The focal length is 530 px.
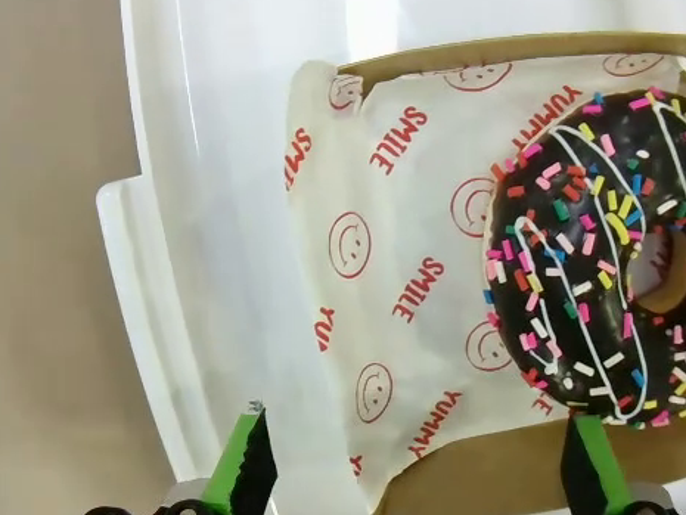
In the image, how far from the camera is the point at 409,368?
0.164m

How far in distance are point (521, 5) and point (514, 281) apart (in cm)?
8.2

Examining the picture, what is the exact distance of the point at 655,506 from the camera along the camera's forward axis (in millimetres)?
86

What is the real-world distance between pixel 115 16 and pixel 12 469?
204 mm

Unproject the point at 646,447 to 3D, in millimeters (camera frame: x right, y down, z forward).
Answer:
(96, 61, 144)

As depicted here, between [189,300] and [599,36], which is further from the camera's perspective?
[189,300]

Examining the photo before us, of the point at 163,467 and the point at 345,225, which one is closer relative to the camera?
the point at 345,225

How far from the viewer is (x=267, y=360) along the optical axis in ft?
0.551

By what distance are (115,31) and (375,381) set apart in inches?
5.65

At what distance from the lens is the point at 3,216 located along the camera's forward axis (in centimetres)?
17.9

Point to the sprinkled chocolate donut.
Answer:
(639, 254)

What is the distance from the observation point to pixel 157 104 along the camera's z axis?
15.0 cm

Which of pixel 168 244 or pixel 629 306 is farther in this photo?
pixel 168 244

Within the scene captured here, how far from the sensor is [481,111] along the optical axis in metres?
0.146

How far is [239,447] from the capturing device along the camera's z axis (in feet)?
0.394

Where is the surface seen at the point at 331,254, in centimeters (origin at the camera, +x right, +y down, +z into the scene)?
(-0.3, -0.1, 14.4)

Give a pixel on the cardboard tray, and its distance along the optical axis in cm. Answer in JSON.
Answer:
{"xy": [536, 487], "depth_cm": 14.7}

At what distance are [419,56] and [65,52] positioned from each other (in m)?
0.124

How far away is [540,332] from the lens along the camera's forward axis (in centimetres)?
12.5
